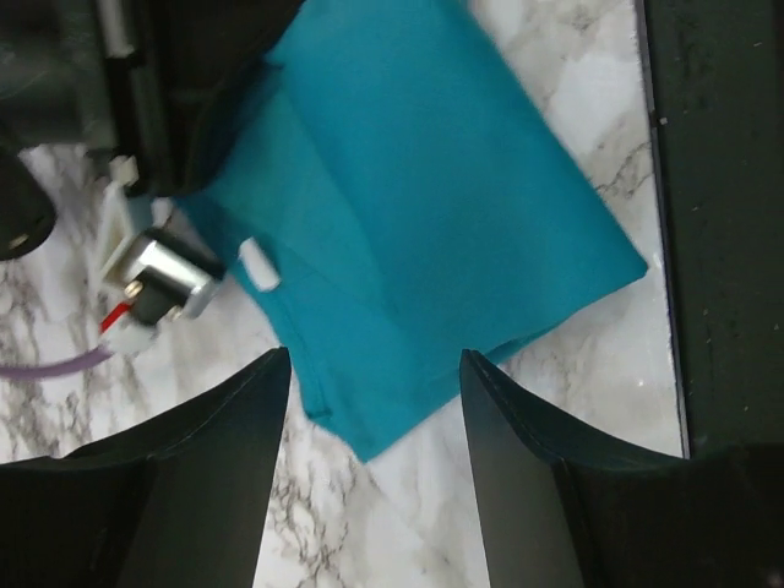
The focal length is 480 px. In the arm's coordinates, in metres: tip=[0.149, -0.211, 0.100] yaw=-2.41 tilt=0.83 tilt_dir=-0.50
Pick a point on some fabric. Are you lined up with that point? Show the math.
Fabric: at (429, 226)
Going straight down, the gripper lands at: (436, 326)
Error right in the picture ≈ -0.001 m
Error up in the picture ≈ 0.044 m
Picture right, in the arm's axes = (cos(yaw), sin(yaw)) = (cos(-2.41), sin(-2.41)) = (-0.744, -0.668)
Picture up, in the arm's axes = (-sin(yaw), cos(yaw)) = (0.668, -0.744)
Move = error right * picture right + error up * picture up = -0.001 * (-0.744, -0.668) + 0.044 * (0.668, -0.744) = (0.030, -0.032) m
New position = tip + move = (0.149, -0.211) + (0.030, -0.032) = (0.179, -0.243) m
Length of the move = sqrt(0.030^2 + (-0.032)^2) = 0.044 m
Lined up (within 0.02 m)? 0.044 >= 0.02, so no
